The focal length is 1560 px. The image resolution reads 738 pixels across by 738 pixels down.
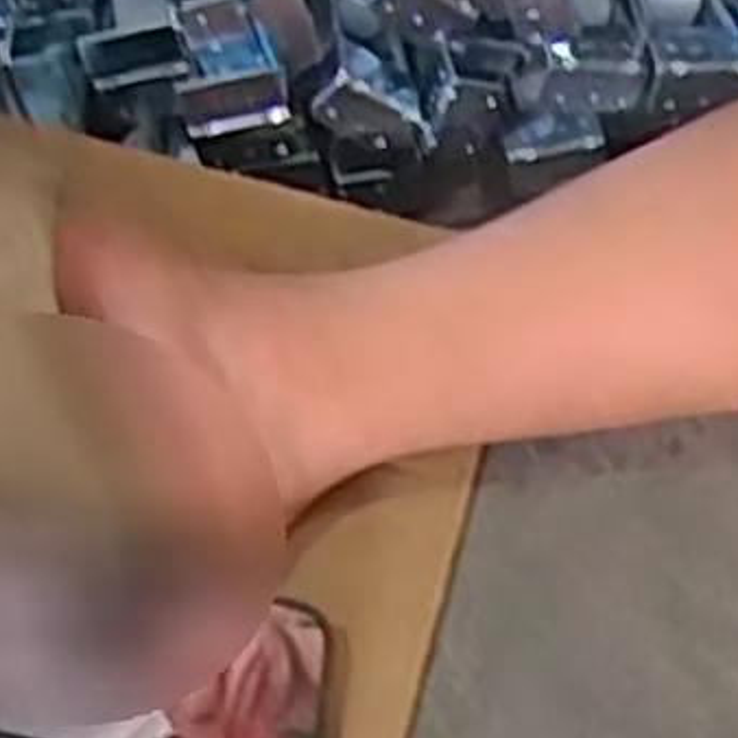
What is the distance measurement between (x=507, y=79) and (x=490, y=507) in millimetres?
213

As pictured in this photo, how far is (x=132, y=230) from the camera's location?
62.0 cm

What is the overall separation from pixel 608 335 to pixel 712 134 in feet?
0.287

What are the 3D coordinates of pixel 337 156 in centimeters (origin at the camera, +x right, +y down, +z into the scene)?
(-1.4, -9.7, 70.7)

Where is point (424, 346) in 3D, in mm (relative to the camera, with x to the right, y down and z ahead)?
(21, -9, 599)

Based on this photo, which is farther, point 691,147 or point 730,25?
point 730,25

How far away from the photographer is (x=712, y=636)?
1.904 feet

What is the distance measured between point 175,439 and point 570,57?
241mm

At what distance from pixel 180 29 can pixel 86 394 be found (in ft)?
0.624

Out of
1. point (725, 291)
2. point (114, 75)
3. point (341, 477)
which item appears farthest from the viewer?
point (114, 75)

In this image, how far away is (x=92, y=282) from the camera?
59.5cm

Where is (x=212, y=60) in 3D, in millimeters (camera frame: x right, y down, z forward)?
(-68, -135, 677)

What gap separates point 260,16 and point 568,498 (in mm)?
240

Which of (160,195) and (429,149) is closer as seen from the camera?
(160,195)

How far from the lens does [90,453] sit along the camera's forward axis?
0.596 metres

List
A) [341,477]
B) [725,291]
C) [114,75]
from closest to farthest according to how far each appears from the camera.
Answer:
[725,291], [341,477], [114,75]

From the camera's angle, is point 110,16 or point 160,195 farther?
point 110,16

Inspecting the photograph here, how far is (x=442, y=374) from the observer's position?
0.598 m

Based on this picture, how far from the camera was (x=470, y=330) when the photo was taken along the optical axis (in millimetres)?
596

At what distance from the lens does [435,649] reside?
0.591m

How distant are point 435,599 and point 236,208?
0.181m

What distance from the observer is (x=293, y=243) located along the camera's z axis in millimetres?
644

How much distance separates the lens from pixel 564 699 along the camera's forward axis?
1.876 ft
